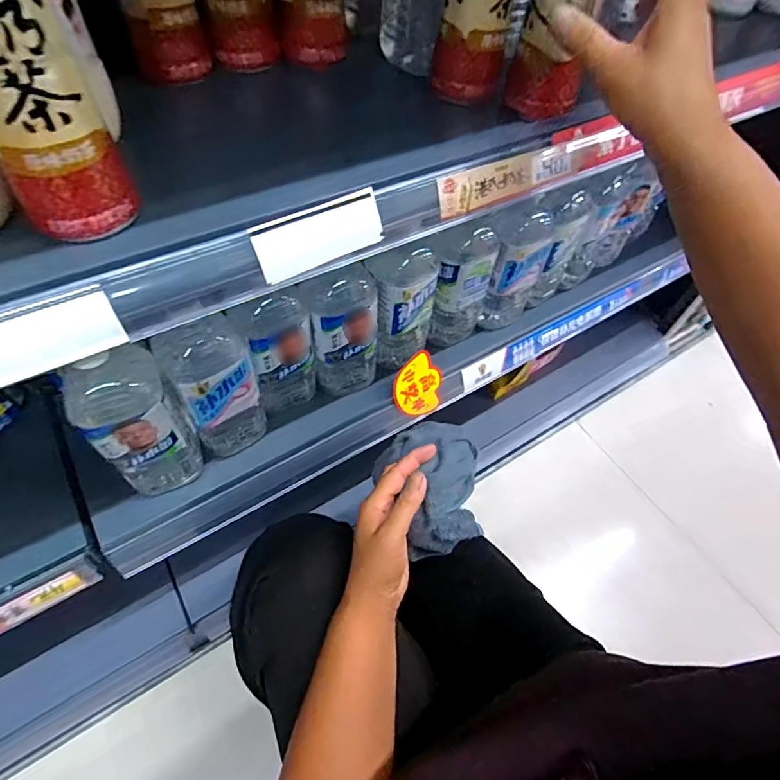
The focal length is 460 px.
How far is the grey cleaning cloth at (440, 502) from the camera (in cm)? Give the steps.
Edge pixels: (428, 421), (428, 557)
True size ≈ 14.4 cm
Apparent size = 557 - 421 = 136 px
Depth = focal length * true size / apparent size = 460 * 14.4 / 136 = 48.7 cm
